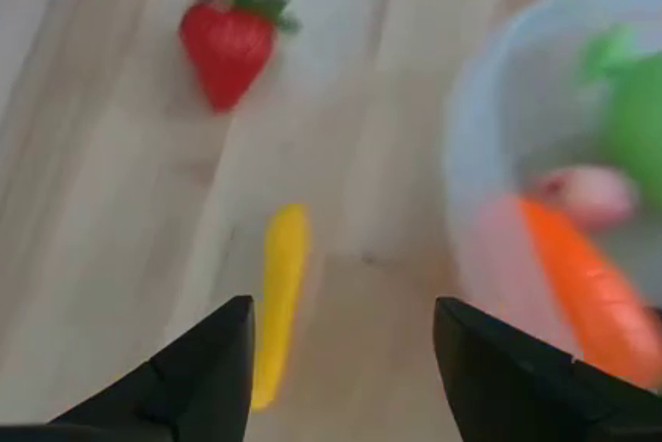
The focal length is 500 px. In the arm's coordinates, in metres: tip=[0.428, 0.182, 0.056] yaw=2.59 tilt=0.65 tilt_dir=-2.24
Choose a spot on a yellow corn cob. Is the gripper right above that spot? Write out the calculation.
Yellow corn cob: at (277, 305)
Spot straight below the gripper: (326, 338)
Error right in the image: about -0.016 m
Error up in the image: about 0.009 m
Image right, in the arm's axes = (cos(yaw), sin(yaw)) = (cos(2.59), sin(2.59)) = (-0.852, 0.524)
Image up, in the arm's axes = (-sin(yaw), cos(yaw)) = (-0.524, -0.852)
Move = error right * image right + error up * image up = -0.016 * (-0.852, 0.524) + 0.009 * (-0.524, -0.852) = (0.009, -0.016) m
Goal = tip + move = (0.428, 0.182) + (0.009, -0.016) = (0.437, 0.166) m
Distance to move = sqrt(0.009^2 + (-0.016)^2) = 0.018 m
Lined up (within 0.02 m)? 0.018 < 0.02, so yes
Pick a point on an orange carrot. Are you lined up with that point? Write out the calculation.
Orange carrot: at (599, 301)
Spot straight below the gripper: (326, 338)
Error right in the image: about 0.071 m
Error up in the image: about 0.007 m
Image right, in the arm's axes = (cos(yaw), sin(yaw)) = (cos(2.59), sin(2.59)) = (-0.852, 0.524)
Image up, in the arm's axes = (-sin(yaw), cos(yaw)) = (-0.524, -0.852)
Move = error right * image right + error up * image up = 0.071 * (-0.852, 0.524) + 0.007 * (-0.524, -0.852) = (-0.064, 0.031) m
Goal = tip + move = (0.428, 0.182) + (-0.064, 0.031) = (0.364, 0.213) m
Distance to move = sqrt((-0.064)^2 + 0.031^2) = 0.071 m
Lined up (within 0.02 m)? 0.071 >= 0.02, so no
